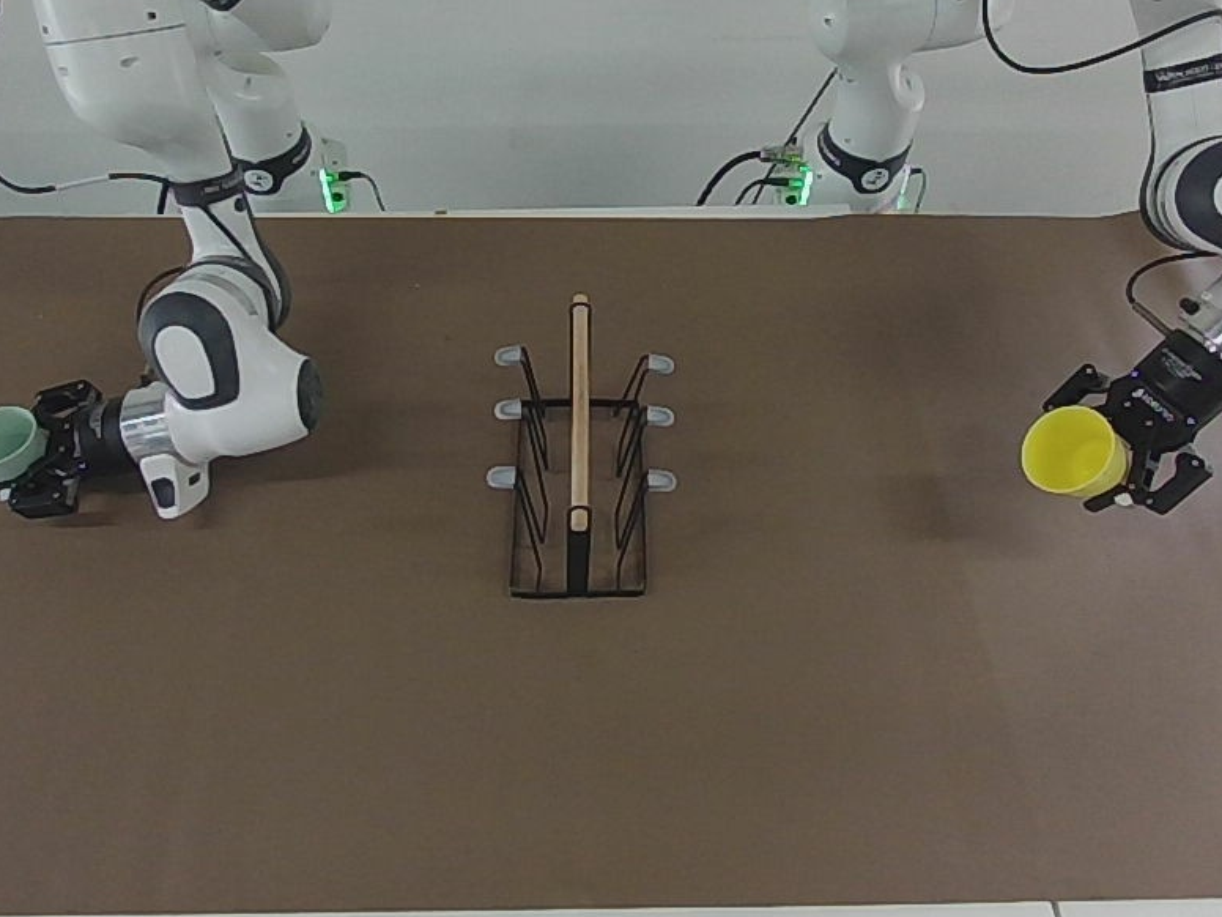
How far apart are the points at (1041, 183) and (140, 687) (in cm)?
196.8
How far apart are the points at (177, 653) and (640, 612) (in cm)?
43.7
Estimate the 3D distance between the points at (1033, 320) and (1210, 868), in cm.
60.1
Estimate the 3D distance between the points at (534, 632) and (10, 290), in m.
0.765
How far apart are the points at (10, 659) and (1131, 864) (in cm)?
100.5
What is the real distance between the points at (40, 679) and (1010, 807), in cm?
87.2
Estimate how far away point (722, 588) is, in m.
0.954
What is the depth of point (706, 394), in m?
1.089
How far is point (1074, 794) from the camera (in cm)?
84.1
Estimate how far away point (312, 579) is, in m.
0.950
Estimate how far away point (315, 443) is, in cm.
104.0
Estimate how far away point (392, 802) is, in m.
0.831
